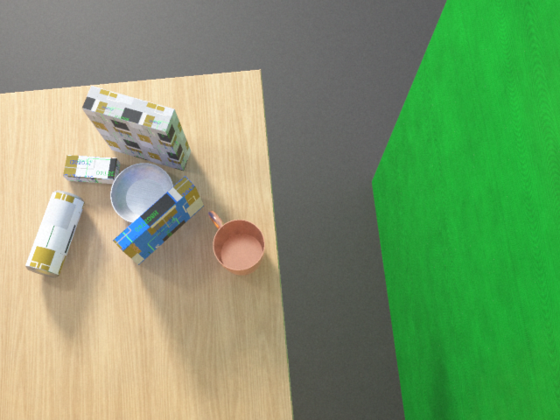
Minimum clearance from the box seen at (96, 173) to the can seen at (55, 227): 3.0 centimeters
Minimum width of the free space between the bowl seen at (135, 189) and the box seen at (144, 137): 1.1 centimeters
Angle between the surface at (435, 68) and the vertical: 0°
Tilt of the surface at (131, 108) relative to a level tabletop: 0°
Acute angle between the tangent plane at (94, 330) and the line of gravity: 90°
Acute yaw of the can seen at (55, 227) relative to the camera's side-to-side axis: 76°
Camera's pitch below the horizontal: 74°
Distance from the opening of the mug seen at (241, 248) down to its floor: 6.6 centimeters
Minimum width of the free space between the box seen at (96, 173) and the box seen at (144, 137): 1.8 centimeters
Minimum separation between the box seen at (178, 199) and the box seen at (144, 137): 4.9 centimeters
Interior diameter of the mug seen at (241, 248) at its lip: 7.7 centimeters
